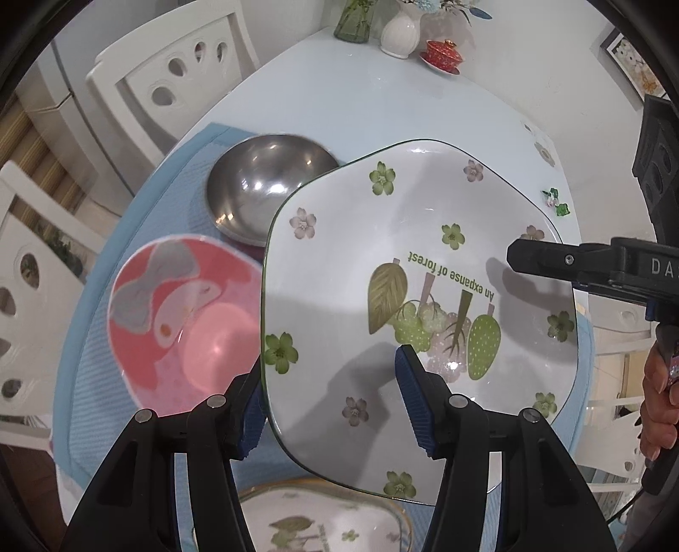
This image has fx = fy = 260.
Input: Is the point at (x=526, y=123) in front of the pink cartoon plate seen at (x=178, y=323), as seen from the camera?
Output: nope
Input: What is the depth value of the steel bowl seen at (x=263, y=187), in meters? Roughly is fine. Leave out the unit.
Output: 0.23
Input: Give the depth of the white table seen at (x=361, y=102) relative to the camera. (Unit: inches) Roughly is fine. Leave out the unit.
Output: 14
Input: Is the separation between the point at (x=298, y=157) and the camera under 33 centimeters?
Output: yep
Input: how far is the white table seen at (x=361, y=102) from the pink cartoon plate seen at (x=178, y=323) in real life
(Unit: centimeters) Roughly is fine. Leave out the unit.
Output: 40
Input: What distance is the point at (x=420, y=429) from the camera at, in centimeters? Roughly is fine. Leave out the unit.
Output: 8
